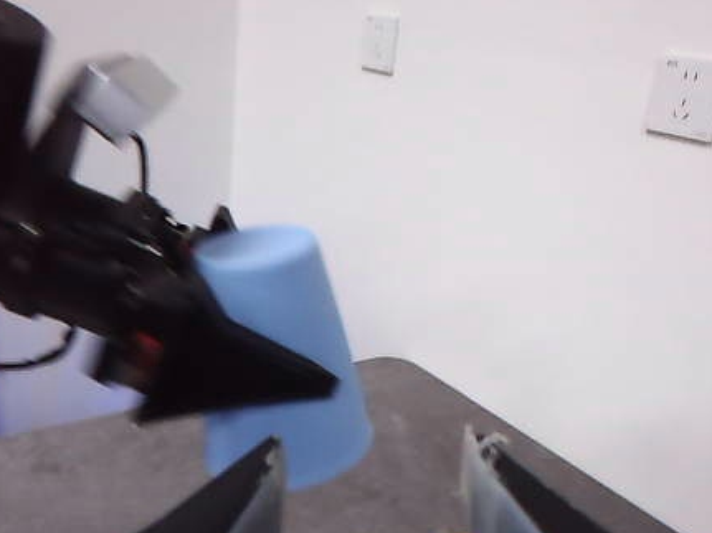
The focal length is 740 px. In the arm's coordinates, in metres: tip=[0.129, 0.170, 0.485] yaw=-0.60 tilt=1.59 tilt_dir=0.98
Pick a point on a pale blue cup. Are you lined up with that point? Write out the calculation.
Pale blue cup: pixel (266, 276)
Where the gripper would land, going straight down: below the picture
Gap right in the picture ≈ -0.049 m
Gap up in the picture ≈ 0.211 m
Picture right, in the arm's axes = (cos(yaw), sin(yaw)) = (cos(-0.60), sin(-0.60)) = (0.825, -0.565)
Picture up, in the arm's axes = (-sin(yaw), cos(yaw)) = (0.565, 0.825)
Move = gap right × picture right + gap up × picture up = -0.049 × (0.825, -0.565) + 0.211 × (0.565, 0.825) = (0.079, 0.202) m
Target = tip + move = (0.129, 0.170) + (0.079, 0.202) = (0.208, 0.372) m
Distance to move = √(0.079² + 0.202²) = 0.217 m
Lined up (within 0.02 m)? 0.217 ≥ 0.02, so no
